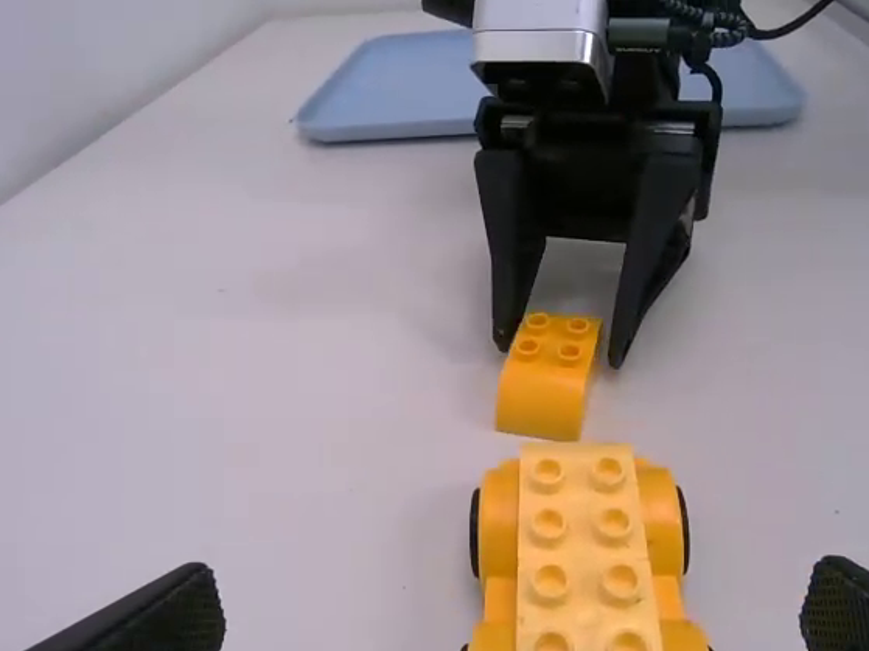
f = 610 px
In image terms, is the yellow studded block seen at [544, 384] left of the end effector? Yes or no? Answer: no
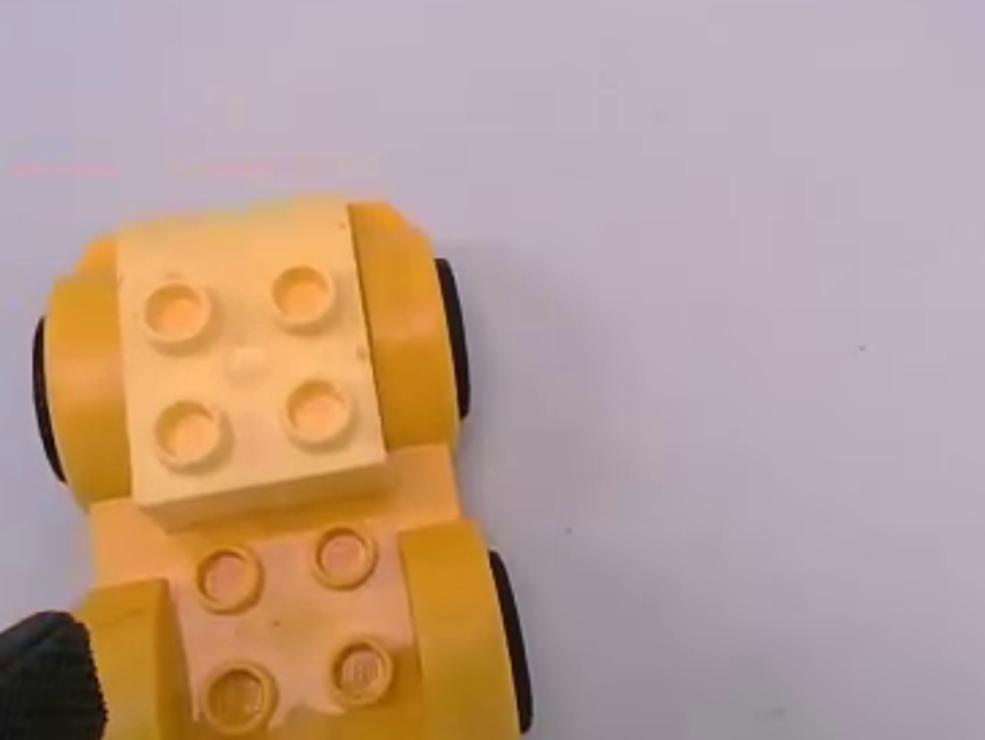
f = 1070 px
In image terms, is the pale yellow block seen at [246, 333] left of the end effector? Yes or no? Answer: yes
